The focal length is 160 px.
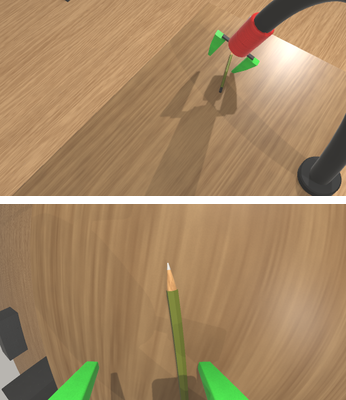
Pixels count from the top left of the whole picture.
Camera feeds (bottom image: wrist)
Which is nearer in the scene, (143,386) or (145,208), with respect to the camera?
(145,208)

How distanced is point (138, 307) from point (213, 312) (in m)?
0.051

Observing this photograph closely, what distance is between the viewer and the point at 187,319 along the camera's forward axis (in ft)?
0.346

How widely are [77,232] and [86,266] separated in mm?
29

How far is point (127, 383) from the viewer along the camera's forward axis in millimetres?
143

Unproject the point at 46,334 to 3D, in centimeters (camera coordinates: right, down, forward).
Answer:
(-16.2, 3.9, 16.3)

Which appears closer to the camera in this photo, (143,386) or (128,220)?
(128,220)

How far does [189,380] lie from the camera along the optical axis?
0.120 m

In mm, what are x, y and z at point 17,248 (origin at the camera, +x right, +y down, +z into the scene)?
(-2027, -795, 1402)

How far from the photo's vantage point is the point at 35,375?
878mm

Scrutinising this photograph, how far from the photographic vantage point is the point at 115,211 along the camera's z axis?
94 millimetres

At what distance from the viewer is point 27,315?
5.756ft

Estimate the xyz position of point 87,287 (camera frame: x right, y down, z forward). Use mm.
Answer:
(-68, -13, 120)

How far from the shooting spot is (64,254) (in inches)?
4.57

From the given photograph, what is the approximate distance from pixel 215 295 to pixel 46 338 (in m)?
0.211

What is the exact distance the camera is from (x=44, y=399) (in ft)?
2.673

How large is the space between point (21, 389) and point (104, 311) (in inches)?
53.46

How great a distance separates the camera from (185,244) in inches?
3.59

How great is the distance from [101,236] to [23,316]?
2.858 m

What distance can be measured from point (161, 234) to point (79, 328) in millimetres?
116
